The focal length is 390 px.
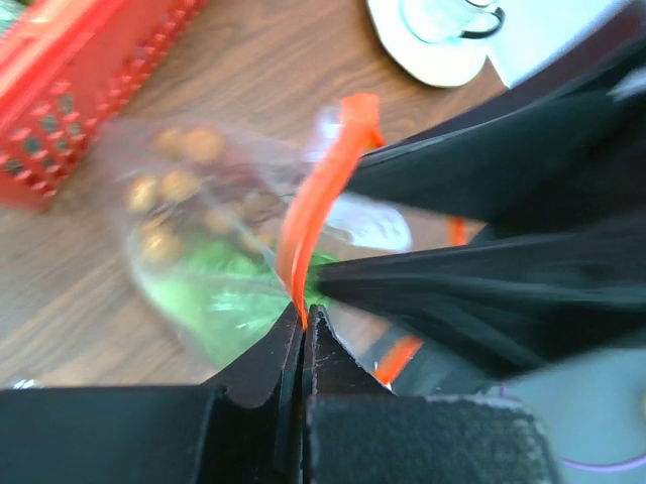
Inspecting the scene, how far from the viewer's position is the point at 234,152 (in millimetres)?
403

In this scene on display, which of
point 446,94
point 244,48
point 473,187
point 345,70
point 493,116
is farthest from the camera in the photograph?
point 446,94

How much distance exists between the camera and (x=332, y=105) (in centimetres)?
46.3

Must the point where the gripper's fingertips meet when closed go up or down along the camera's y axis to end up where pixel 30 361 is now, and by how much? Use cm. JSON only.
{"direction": "down", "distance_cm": 6.9}

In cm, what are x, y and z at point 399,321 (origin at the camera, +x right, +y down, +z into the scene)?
(2.6, 2.8, 14.7)

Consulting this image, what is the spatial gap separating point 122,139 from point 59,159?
0.09 metres

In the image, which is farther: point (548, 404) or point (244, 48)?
point (548, 404)

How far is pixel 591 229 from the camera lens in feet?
0.33

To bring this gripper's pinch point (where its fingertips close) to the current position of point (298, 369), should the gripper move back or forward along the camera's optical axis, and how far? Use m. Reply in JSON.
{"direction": "back", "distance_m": 0.061}

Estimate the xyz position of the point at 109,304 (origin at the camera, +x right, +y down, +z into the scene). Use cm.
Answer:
(-19.2, 5.1, 34.1)

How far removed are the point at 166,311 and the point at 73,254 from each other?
9.1cm

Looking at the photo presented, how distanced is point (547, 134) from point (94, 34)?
0.696ft

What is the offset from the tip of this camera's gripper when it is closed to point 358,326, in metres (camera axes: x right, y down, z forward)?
(0.041, 0.067, 0.298)

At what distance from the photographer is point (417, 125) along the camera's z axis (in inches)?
20.35

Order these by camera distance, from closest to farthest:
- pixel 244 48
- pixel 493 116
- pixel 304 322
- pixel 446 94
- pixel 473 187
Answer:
pixel 304 322
pixel 493 116
pixel 473 187
pixel 244 48
pixel 446 94

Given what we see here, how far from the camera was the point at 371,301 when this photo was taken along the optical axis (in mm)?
140

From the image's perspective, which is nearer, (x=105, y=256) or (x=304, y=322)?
(x=304, y=322)

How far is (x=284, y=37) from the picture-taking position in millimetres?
444

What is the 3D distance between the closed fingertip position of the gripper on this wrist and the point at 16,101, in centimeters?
15.4

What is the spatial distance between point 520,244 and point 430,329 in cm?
4.9

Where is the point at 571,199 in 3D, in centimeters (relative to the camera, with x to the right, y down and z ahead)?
(8.3, -1.6, 13.4)

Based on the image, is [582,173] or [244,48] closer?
[582,173]

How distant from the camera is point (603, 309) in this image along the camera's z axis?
0.10m

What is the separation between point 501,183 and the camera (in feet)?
0.52

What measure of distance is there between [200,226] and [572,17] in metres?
0.57

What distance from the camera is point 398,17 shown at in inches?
20.04

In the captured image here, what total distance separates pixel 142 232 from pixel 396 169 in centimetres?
27.9
